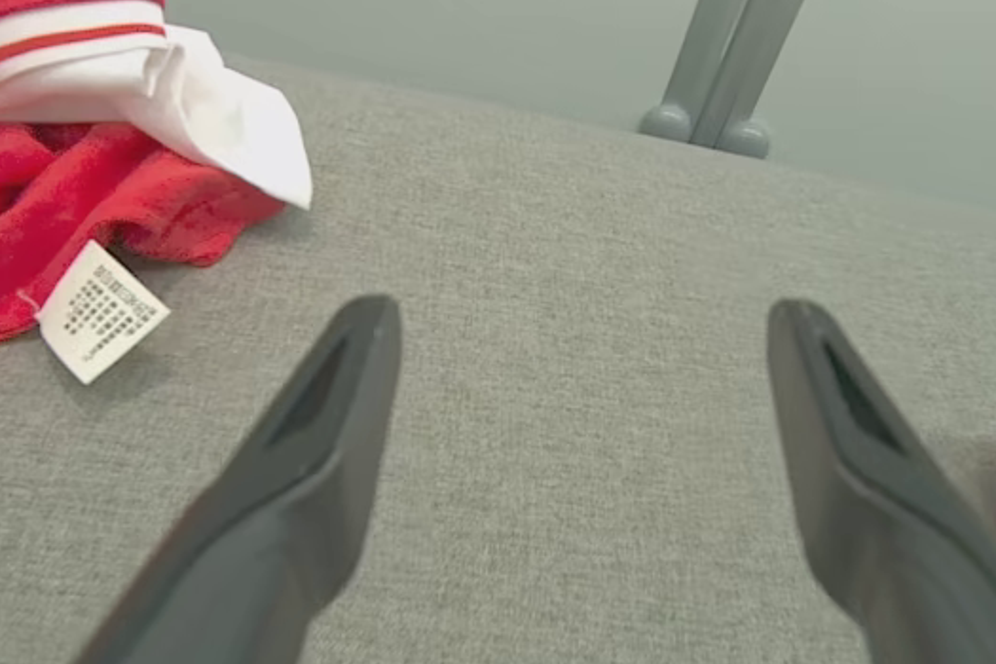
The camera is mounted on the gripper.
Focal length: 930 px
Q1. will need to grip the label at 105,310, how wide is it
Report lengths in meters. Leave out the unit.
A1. 0.026

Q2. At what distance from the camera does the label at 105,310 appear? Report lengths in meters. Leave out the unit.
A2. 0.225

